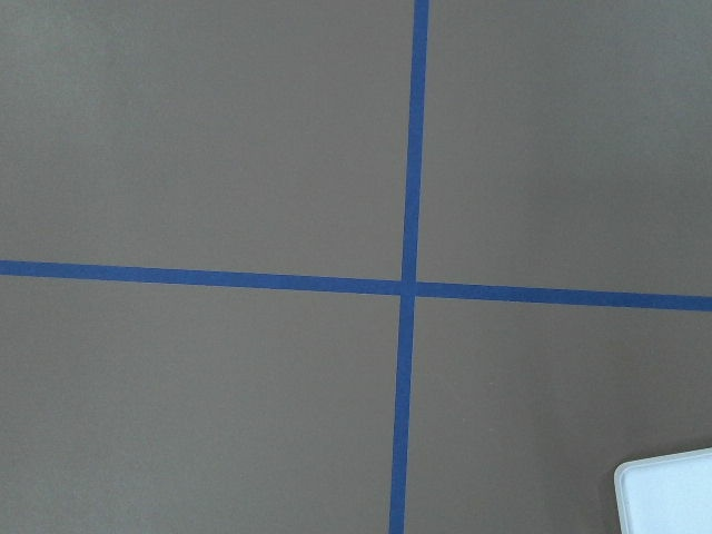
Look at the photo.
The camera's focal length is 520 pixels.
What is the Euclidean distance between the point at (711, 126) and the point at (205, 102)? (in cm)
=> Roughly 35.1 cm.
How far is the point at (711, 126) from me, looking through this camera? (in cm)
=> Roughly 35.6 cm.
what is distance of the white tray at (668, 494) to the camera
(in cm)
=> Roughly 34.7 cm.
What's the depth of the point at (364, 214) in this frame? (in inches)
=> Roughly 14.0 in.
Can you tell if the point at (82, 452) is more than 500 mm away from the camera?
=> No.
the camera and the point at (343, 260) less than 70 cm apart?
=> Yes.
